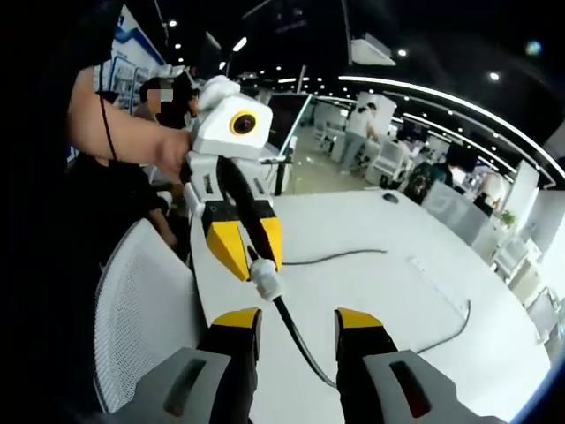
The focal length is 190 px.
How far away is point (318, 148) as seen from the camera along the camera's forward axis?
4.916 metres

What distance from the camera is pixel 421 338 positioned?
0.919 feet

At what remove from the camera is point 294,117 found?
1.828ft

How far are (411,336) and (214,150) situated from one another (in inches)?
19.21

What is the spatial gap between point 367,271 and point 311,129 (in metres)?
5.336

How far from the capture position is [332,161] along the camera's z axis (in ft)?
14.249

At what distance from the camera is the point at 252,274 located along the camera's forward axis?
5.23 inches

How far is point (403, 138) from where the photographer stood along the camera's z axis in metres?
2.836

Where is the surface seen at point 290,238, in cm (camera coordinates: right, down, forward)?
(-0.2, 5.0, 51.0)

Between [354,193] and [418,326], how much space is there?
0.700m

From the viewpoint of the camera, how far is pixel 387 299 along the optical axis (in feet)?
1.232

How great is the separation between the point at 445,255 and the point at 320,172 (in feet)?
9.941

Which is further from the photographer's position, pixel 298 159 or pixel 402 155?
pixel 298 159

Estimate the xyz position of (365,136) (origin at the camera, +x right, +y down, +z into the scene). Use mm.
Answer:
(1428, -1582, 3101)

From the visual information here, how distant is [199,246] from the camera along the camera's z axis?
1.364ft

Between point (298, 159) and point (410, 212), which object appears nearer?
point (410, 212)

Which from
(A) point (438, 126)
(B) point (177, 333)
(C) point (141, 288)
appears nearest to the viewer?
(C) point (141, 288)
